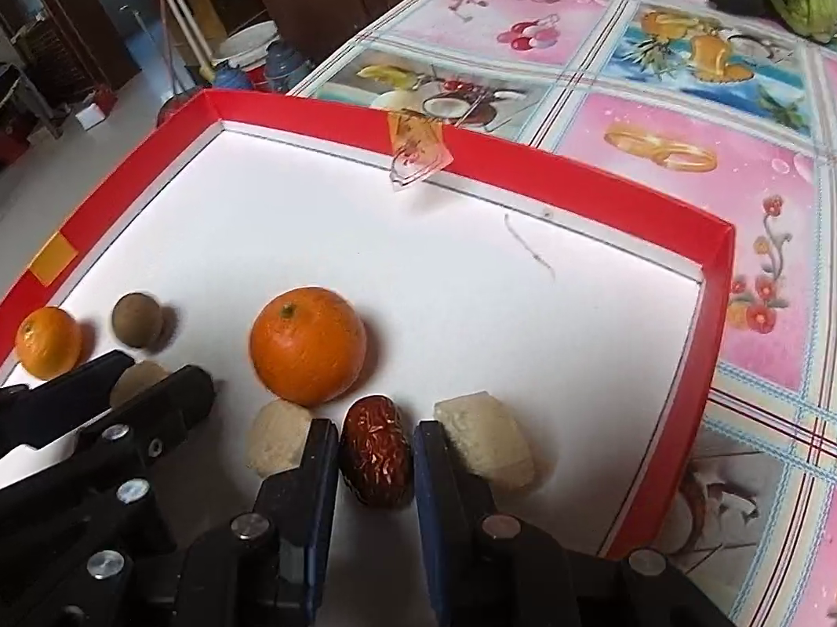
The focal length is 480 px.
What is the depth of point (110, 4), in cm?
289.6
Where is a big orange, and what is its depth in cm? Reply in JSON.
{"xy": [307, 355], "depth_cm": 12.3}
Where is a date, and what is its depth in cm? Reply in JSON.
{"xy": [375, 461], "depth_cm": 11.4}
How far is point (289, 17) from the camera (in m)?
1.352
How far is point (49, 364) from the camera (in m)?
0.163
